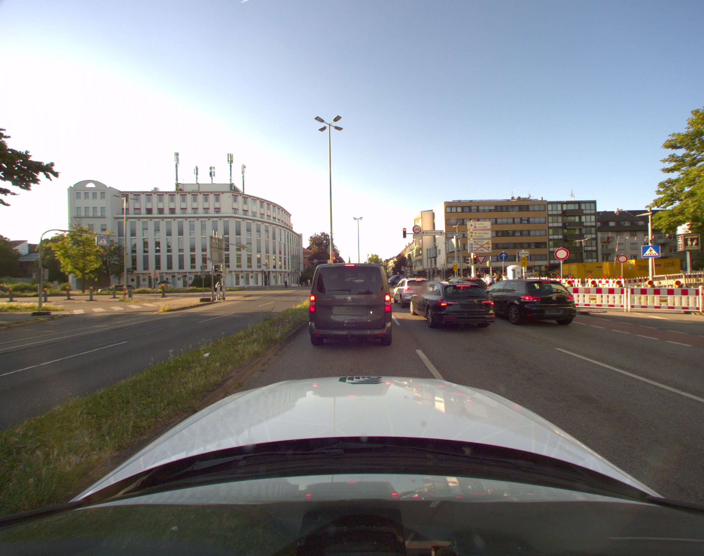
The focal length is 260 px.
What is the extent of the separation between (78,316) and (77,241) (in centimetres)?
3081

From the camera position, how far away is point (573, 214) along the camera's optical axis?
5998 centimetres

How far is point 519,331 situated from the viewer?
7.28m

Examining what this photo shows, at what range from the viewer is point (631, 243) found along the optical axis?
60.8 meters

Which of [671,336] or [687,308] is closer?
[671,336]

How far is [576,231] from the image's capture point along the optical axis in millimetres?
60485

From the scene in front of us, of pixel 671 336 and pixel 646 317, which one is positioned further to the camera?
pixel 646 317

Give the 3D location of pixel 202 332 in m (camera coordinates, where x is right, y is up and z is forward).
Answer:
(-4.69, -1.69, 7.99)

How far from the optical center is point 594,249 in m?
60.3

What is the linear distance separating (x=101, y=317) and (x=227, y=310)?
24.3 ft

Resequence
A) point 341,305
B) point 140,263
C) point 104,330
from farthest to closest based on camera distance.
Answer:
point 140,263, point 104,330, point 341,305

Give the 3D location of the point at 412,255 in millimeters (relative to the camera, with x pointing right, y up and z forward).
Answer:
(16264, 6084, 76492)

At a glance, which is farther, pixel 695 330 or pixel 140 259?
pixel 140 259

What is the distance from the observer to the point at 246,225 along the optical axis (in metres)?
59.8

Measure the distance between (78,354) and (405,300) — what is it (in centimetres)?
1142

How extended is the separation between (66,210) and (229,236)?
33.0 m

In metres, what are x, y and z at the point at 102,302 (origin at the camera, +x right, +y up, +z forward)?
(-26.19, -2.64, 27.15)

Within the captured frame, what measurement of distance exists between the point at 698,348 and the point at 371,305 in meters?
6.75

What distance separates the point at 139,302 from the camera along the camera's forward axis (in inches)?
974

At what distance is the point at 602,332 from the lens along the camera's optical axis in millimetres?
7151

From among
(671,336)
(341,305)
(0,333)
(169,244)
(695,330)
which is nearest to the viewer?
(341,305)

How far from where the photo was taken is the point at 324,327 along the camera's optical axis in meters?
5.63

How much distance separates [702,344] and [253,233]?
64.6 m
